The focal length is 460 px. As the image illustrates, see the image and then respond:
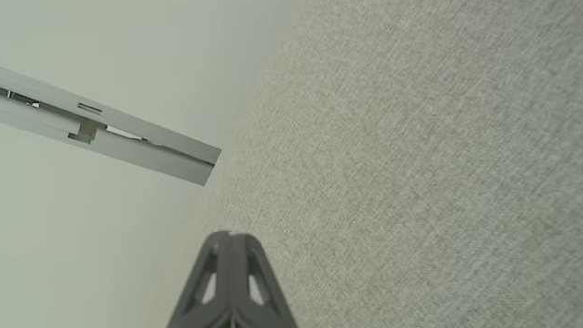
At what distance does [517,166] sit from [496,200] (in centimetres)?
1.2

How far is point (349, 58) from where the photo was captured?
27.2 centimetres

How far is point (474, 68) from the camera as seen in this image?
19.0cm

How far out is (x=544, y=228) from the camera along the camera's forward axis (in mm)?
145

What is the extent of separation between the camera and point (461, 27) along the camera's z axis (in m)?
0.204

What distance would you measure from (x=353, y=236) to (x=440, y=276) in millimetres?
50

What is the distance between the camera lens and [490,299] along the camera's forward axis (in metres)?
0.151

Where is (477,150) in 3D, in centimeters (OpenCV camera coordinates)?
(6.5, -0.4, 17.5)

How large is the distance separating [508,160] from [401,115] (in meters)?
0.059

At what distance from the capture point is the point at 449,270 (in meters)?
0.166

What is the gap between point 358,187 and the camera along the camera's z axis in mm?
221

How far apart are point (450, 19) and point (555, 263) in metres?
0.115

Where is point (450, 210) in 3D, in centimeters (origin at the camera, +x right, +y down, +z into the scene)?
(5.6, 1.7, 17.4)

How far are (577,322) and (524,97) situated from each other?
0.074 m

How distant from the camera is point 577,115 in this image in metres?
0.150

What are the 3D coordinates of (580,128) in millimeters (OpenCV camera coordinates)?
(84, -10, 148)

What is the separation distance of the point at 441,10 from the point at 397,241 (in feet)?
0.344

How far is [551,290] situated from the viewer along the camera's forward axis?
0.452 ft
